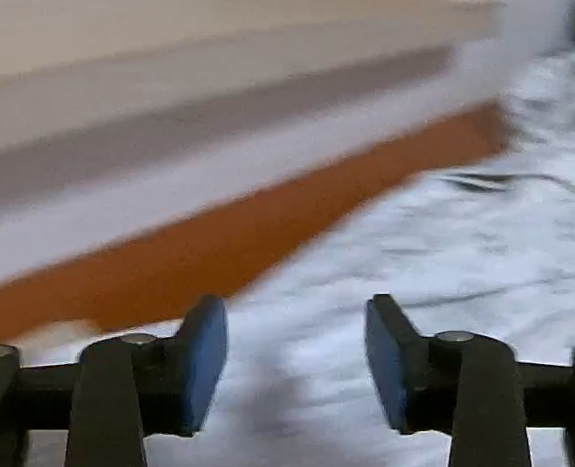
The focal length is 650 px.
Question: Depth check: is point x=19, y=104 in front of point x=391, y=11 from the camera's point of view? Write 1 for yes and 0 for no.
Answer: 1

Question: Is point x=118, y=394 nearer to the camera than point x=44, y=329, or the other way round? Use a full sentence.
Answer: For point x=44, y=329 versus point x=118, y=394, closer to the camera is point x=118, y=394.

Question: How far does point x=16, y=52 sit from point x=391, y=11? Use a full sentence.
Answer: Measured in 3D, the distance from point x=391, y=11 to point x=16, y=52 is 20.1 centimetres.

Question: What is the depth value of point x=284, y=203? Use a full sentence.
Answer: The distance between the camera and point x=284, y=203 comes out to 36.1 centimetres.

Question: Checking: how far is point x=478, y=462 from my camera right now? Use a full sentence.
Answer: The range from the camera to point x=478, y=462 is 7.0 centimetres.

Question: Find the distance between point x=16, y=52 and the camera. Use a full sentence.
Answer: The estimated depth of point x=16, y=52 from the camera is 19.2 centimetres.

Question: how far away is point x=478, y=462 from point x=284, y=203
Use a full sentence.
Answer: As the crow flies, point x=284, y=203 to point x=478, y=462 is 29.5 centimetres.

